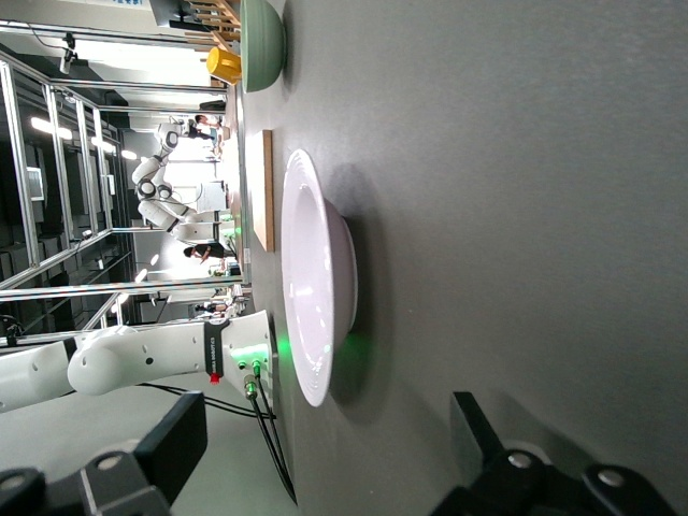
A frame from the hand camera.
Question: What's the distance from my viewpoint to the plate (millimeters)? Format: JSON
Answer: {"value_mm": 388}

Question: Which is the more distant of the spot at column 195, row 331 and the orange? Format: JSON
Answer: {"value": null}

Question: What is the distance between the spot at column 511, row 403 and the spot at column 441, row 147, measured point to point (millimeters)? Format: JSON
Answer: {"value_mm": 114}

